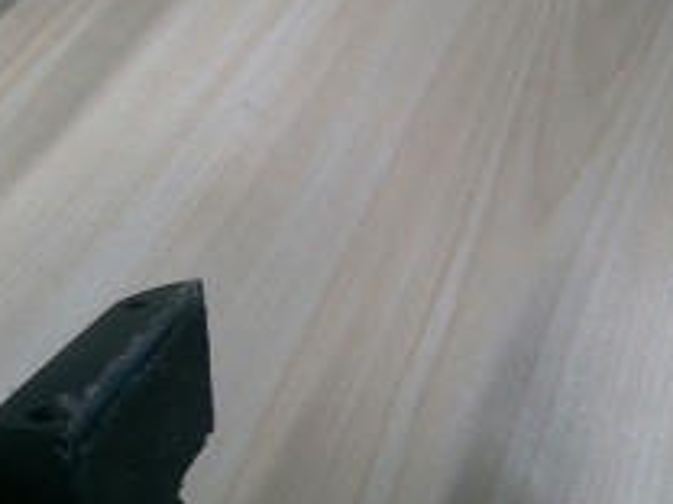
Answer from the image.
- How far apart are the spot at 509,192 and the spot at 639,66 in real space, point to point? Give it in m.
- That's roughly 0.060m.
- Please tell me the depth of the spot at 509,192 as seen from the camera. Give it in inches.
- 6.4in.
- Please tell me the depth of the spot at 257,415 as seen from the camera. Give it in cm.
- Approximately 13.4cm.
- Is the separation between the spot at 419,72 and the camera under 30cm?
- yes
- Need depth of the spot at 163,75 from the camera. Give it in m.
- About 0.170m from the camera.
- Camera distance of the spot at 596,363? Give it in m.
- It's roughly 0.144m from the lens.
